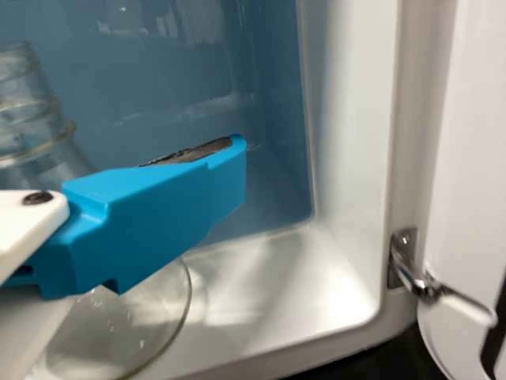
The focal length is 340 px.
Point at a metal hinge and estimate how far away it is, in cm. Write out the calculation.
Pixel: (421, 284)
Opposite edges: (395, 232), (430, 303)
Size in the image = √((430 - 395)² + (303 - 232)²) = 79 px
True size ≈ 3.4 cm
Depth = focal length · true size / size in the image = 340 · 3.4 / 79 = 14.6 cm
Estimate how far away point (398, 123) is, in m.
0.122
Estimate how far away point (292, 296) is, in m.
0.189
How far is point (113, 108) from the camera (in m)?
0.287
